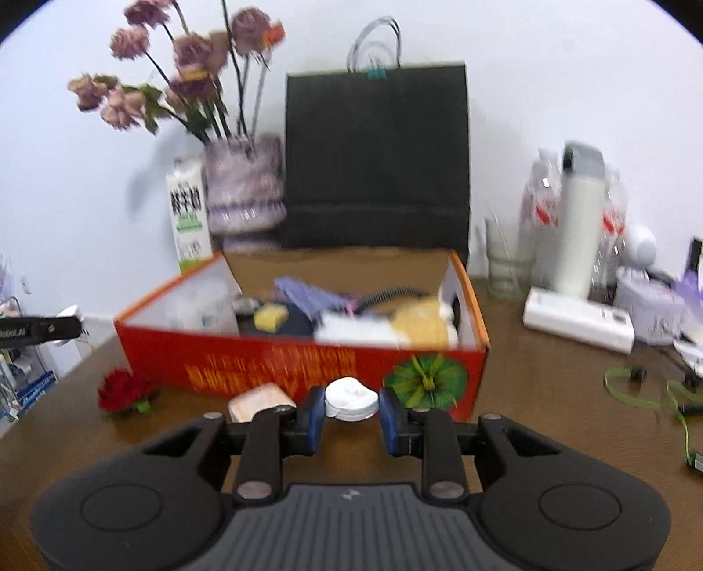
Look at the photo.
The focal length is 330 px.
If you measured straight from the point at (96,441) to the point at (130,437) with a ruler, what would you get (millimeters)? 40
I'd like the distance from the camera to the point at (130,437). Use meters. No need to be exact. 0.22
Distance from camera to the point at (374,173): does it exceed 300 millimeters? yes
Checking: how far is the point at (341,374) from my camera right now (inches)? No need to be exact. 9
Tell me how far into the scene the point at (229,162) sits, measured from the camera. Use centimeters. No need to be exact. 41
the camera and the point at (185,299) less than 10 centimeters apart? no
